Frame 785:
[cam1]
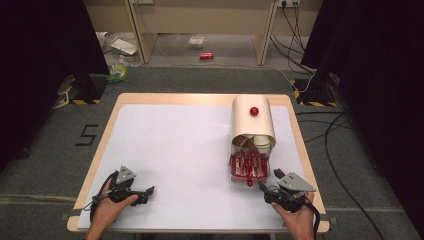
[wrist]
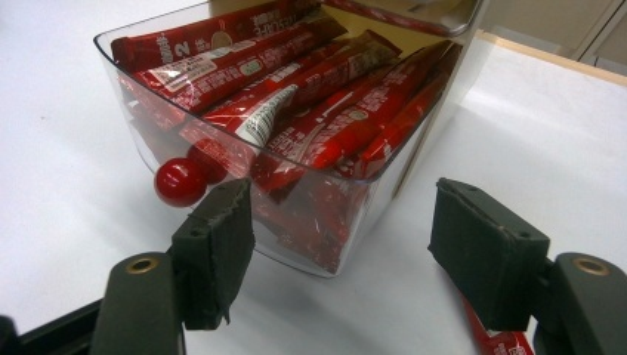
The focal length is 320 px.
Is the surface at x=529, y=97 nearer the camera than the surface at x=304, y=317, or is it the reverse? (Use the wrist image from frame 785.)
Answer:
the surface at x=304, y=317
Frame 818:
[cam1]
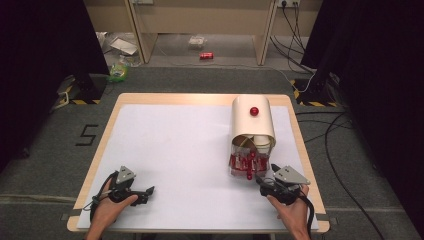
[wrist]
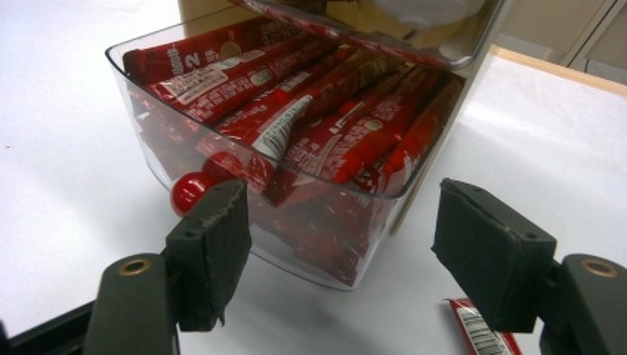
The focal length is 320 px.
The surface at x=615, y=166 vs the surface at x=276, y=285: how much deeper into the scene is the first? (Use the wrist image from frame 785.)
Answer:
8.8 cm
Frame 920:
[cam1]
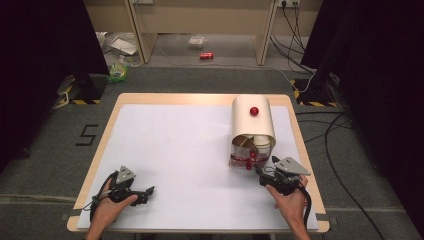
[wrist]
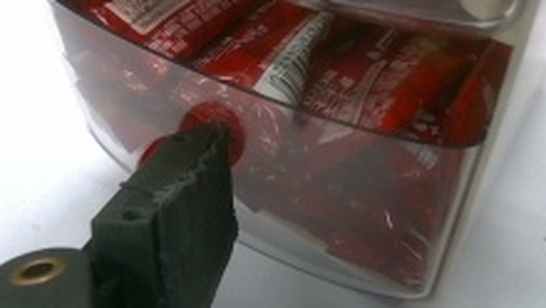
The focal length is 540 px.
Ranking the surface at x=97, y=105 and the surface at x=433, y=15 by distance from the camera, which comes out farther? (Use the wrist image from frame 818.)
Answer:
the surface at x=97, y=105
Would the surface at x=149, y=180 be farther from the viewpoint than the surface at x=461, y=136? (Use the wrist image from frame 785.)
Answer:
no
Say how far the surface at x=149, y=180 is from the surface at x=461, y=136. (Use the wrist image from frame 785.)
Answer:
21.4 cm
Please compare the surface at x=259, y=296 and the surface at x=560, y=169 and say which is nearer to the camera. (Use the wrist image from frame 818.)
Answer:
the surface at x=259, y=296
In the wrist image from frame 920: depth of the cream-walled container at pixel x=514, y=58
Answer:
7.8 cm
